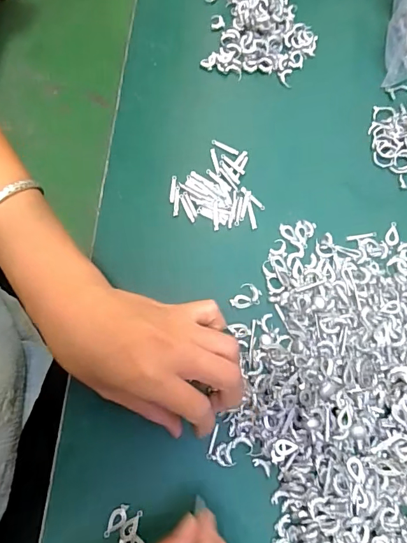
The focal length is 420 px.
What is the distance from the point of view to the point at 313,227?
1.087ft

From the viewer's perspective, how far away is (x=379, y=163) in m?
0.349

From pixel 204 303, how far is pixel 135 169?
13.5cm

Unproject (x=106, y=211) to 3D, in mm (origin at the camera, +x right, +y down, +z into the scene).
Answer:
(-77, -48, 331)

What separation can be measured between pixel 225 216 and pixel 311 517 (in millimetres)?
213

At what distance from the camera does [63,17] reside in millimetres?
1189

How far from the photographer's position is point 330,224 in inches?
13.14

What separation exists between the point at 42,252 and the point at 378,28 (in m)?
0.341

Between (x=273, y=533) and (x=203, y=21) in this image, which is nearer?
(x=273, y=533)

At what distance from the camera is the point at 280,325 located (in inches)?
12.24

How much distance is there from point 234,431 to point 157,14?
1.183 feet

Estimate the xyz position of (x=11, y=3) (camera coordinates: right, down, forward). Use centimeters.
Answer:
(-57.8, -80.5, 123.4)

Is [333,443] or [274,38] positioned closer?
[333,443]

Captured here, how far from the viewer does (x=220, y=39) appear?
372 mm

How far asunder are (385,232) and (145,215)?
0.185 metres

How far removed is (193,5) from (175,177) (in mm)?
174

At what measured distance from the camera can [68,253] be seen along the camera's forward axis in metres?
0.269

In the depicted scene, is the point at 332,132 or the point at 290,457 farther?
the point at 332,132

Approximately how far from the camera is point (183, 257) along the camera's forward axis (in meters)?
0.323

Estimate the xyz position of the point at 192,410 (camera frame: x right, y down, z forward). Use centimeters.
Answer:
(-0.7, 7.8, 24.1)

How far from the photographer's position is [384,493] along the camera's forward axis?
282 millimetres
